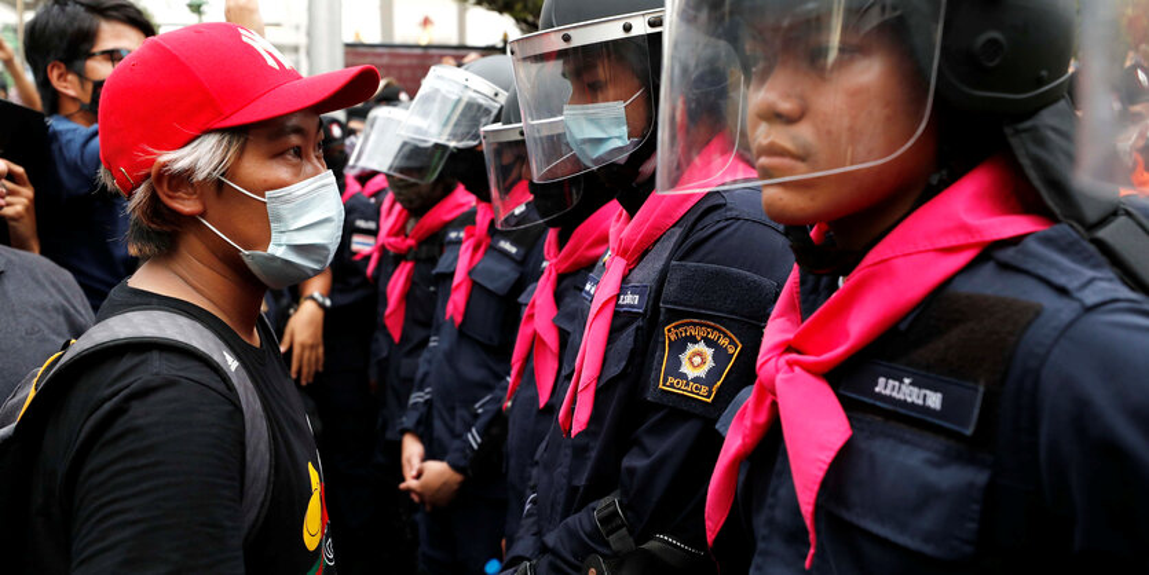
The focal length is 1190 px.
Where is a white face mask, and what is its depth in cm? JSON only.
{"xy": [295, 230], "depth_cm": 116.4}
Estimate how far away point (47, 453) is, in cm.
94.6
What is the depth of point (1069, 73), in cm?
88.0
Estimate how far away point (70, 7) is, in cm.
179.4
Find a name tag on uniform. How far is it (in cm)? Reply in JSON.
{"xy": [917, 394], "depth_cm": 83.9}
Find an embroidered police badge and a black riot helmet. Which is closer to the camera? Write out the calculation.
Embroidered police badge: at (696, 358), depth ≈ 114.7 cm
Black riot helmet: at (441, 121), depth ≈ 214.7 cm
Comparison: 114.7 < 214.7
Closer to the camera: embroidered police badge
